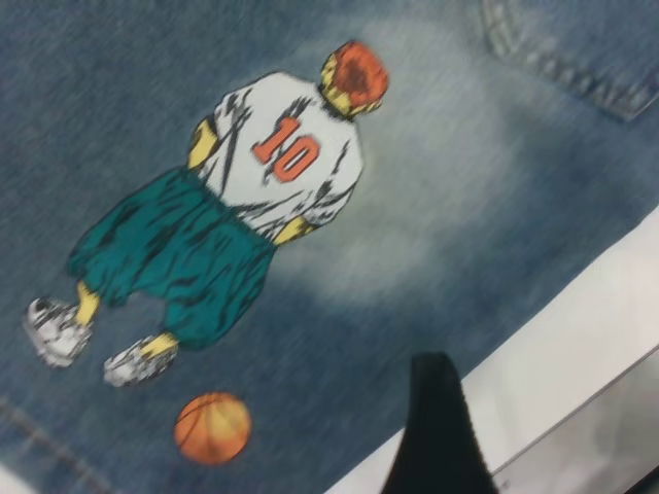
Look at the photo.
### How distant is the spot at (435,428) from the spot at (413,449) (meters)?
0.006

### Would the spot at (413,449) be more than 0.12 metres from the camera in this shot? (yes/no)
no

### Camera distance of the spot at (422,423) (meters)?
0.099

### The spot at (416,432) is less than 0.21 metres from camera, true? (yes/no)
yes

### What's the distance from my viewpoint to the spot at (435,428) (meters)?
0.097

